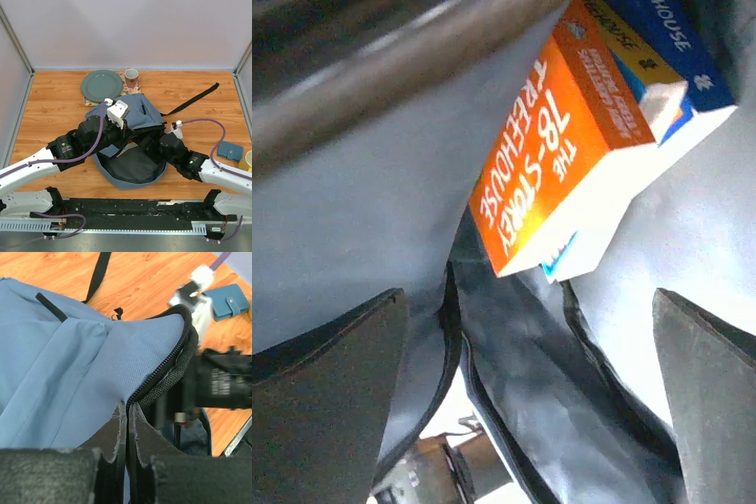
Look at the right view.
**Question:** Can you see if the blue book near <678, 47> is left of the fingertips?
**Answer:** No.

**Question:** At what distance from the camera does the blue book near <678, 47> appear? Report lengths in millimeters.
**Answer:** Approx. 184 mm.

